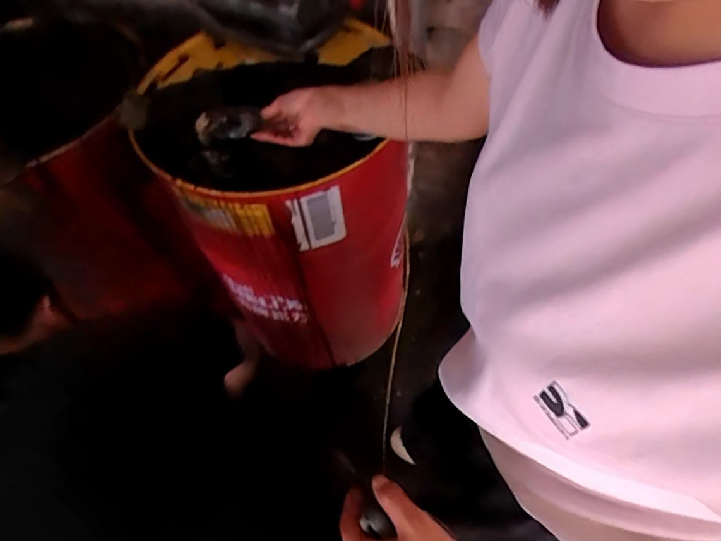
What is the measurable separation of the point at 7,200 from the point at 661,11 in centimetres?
100.9

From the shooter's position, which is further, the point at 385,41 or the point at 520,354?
the point at 385,41

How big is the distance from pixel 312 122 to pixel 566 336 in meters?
0.55

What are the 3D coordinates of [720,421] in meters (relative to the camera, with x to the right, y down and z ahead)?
(0.111, 0.046, 0.137)

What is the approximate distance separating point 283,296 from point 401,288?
447mm

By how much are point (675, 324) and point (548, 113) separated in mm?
124

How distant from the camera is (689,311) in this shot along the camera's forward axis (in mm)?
146

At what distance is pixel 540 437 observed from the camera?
236 mm

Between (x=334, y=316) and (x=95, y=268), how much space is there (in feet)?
2.11

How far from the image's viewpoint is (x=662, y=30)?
0.507ft

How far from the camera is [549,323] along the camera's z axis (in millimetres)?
208

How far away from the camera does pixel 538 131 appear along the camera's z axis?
0.767 feet

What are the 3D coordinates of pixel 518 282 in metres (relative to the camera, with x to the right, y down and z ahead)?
(0.086, 0.007, 0.244)

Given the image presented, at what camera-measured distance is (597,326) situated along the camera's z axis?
0.18m

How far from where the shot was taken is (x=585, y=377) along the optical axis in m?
0.19

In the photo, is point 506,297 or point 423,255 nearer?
point 506,297

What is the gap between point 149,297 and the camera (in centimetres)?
142.0

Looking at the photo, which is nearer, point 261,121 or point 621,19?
point 621,19

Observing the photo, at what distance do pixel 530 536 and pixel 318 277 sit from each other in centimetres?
69.5

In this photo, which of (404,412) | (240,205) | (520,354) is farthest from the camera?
(404,412)

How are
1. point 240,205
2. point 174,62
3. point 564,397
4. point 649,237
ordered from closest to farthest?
point 649,237, point 564,397, point 240,205, point 174,62

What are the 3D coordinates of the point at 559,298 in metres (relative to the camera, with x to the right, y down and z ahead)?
(0.091, 0.013, 0.204)

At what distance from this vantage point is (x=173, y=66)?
940 mm
